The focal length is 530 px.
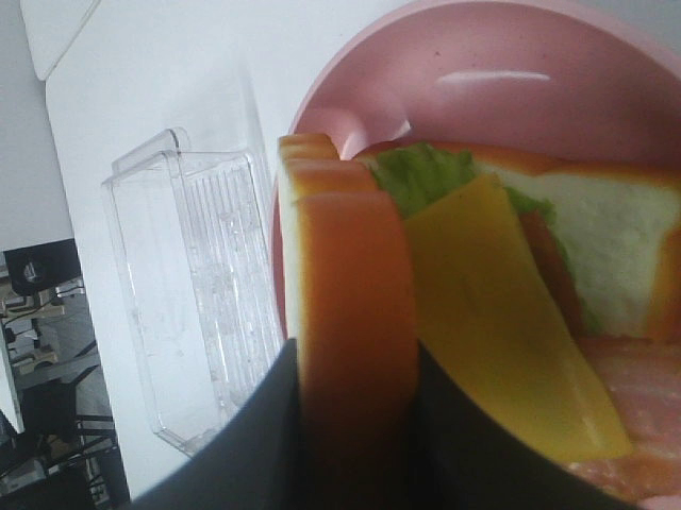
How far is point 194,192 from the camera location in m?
0.373

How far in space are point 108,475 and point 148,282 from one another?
2330mm

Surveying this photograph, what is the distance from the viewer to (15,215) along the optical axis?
0.639 m

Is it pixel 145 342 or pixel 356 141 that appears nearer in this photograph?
pixel 356 141

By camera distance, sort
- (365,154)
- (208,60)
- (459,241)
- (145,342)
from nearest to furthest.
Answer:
1. (459,241)
2. (365,154)
3. (208,60)
4. (145,342)

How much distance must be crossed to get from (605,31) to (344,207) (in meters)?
0.087

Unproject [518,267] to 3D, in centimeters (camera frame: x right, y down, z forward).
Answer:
(4.7, 0.8, 14.2)

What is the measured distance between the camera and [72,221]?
0.662 m

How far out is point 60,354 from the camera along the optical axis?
147.16 inches

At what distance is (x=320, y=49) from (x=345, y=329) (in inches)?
7.64

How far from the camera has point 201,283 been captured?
390mm

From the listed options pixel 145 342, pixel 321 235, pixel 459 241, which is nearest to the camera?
pixel 321 235

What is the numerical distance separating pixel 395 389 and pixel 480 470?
1.9 centimetres

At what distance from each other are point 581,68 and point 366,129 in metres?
0.089

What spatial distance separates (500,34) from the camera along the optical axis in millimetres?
160

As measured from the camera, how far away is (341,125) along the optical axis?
0.220m

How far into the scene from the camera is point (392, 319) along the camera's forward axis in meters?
0.082

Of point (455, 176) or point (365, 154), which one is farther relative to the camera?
point (365, 154)

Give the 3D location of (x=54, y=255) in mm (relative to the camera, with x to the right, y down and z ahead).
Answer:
(-726, 50, 1364)

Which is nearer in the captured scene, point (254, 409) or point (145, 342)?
point (254, 409)

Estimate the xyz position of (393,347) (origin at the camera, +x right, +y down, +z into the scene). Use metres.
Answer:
(0.008, 0.017, 0.083)

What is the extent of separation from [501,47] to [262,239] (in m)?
0.188

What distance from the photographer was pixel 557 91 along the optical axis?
158 millimetres
